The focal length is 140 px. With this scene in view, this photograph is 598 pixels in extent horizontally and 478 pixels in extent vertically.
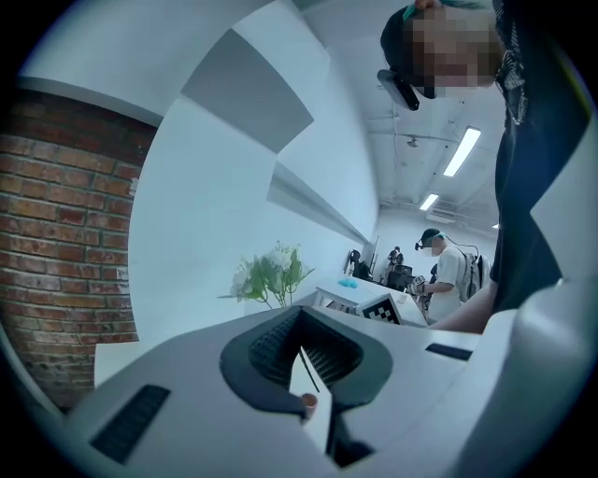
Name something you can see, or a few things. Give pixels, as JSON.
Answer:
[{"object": "person", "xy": [458, 270]}, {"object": "brick wall", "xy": [64, 243]}]

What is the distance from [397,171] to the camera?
2828 mm

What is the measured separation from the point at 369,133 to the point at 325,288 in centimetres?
243.2

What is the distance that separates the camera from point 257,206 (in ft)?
1.669

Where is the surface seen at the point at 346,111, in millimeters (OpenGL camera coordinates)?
(443, 1230, -1032)

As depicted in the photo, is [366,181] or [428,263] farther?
[428,263]

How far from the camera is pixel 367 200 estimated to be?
245.0 centimetres

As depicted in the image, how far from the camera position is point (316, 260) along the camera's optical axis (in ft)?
4.872

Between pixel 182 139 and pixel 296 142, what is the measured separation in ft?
1.715

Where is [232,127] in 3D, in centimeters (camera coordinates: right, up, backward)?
(-20.9, 35.1, -34.4)

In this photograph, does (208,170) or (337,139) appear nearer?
(208,170)

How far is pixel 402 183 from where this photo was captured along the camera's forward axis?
3.223 m

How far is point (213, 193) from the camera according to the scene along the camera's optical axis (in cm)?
36.6

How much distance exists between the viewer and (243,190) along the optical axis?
1.456ft

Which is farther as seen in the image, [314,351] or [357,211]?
[357,211]

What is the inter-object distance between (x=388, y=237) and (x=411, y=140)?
10.947ft

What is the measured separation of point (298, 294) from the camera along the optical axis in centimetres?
133.7

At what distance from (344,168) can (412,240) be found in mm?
4300
